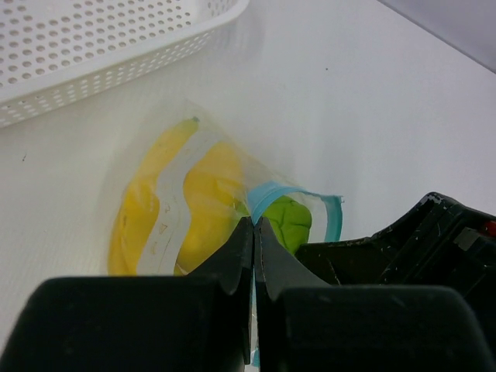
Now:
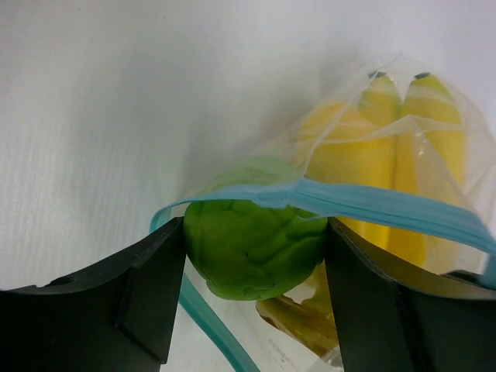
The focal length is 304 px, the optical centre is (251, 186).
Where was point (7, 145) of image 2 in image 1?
[72, 184]
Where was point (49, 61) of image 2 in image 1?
[100, 143]
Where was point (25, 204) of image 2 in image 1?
[75, 217]
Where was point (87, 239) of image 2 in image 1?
[107, 240]
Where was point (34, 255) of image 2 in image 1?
[75, 247]
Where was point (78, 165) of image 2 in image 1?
[107, 197]
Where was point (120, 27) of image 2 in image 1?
[138, 126]
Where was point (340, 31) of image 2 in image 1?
[268, 126]
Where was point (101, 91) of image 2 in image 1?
[124, 158]
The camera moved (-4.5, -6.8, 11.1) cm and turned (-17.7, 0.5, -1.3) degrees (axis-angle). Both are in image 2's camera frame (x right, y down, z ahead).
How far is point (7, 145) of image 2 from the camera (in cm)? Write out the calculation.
Same point in image 1: (72, 184)
Lens distortion: small
With the camera's turn undone = (72, 184) rotated by (17.7, -0.5, 1.3) degrees = (60, 82)
Parallax in y = 82 - 145 = -63 px
Pixels from centre = 82 - 186 = -104 px
Depth = (focal length × move down - pixels from centre × move ahead) / parallax = (304 × (-6.8) - (-104) × 11.1) / (-63) = (-2067.2 - (-1154.4)) / (-63) = -912.8 / (-63) = 14.5 cm
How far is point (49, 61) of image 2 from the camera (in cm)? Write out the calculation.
Same point in image 1: (100, 143)
Lens distortion: small
With the camera's turn undone = (100, 143) rotated by (17.7, -0.5, 1.3) degrees = (83, 35)
Parallax in x = 83 - 49 = 34 px
Pixels from centre = 83 - 251 = -168 px
Depth = (focal length × move right - pixels from centre × move ahead) / parallax = (304 × (-4.5) - (-168) × 11.1) / 34 = (-1368 - (-1864.8)) / 34 = 496.8 / 34 = 14.6 cm
